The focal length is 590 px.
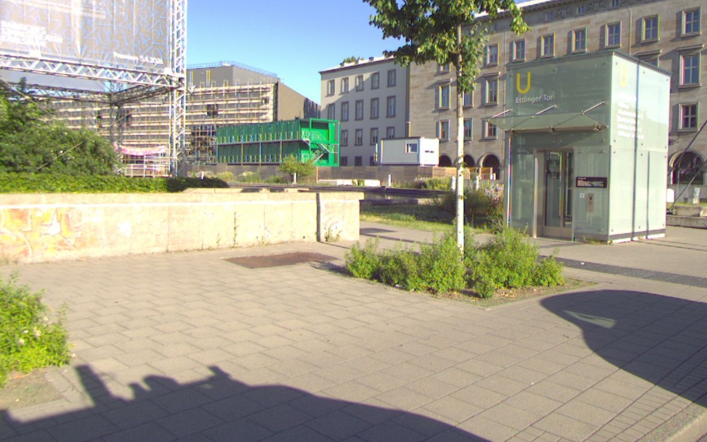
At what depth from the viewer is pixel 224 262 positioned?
28.4ft

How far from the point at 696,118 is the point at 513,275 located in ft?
178

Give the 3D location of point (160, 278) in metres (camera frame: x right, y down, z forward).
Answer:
(-2.37, 0.67, 7.30)

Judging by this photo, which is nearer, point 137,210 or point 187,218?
point 137,210

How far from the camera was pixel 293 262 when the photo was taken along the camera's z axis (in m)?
8.79

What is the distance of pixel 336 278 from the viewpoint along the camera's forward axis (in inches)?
305

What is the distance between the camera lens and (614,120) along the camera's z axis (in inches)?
517

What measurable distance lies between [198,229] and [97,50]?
7.66 metres

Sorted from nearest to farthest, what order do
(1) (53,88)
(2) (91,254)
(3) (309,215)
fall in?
(2) (91,254)
(3) (309,215)
(1) (53,88)

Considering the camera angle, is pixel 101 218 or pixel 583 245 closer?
pixel 101 218

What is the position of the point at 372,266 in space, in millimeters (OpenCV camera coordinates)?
(262, 574, 7948)

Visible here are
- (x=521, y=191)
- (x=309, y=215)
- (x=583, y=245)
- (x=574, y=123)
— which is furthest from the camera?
(x=521, y=191)

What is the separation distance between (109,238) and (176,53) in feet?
31.5

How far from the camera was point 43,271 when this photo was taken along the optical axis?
290 inches

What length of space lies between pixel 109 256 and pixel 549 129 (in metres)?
10.4

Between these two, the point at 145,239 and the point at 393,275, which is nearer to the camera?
the point at 393,275

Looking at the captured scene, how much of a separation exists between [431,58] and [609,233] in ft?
24.2

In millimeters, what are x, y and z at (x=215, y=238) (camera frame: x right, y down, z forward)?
(-2334, 286, 10075)

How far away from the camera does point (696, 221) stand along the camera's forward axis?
1861cm

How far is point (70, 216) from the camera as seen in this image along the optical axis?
27.9 feet

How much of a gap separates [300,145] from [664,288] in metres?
69.9

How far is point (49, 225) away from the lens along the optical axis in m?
8.30

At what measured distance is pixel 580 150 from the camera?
45.2 feet
